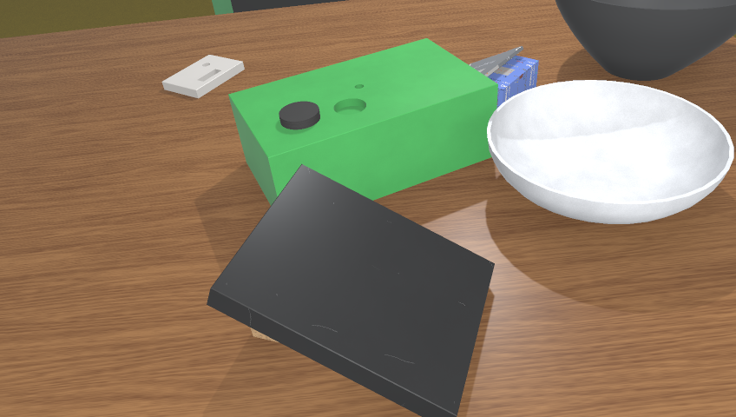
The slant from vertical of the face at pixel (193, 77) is 90 deg.
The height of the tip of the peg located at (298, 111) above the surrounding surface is 0.8 cm.
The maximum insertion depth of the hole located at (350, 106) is 0.7 cm.
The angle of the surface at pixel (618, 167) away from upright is 90 deg.
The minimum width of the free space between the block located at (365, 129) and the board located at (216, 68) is 17.1 cm.
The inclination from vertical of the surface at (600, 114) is 40 deg.
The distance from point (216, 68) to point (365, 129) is 35.2 cm.
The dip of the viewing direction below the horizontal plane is 39 deg.
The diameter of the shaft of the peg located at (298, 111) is 3.4 cm.
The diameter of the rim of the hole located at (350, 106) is 2.8 cm.
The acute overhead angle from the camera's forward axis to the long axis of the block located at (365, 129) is 69 deg.
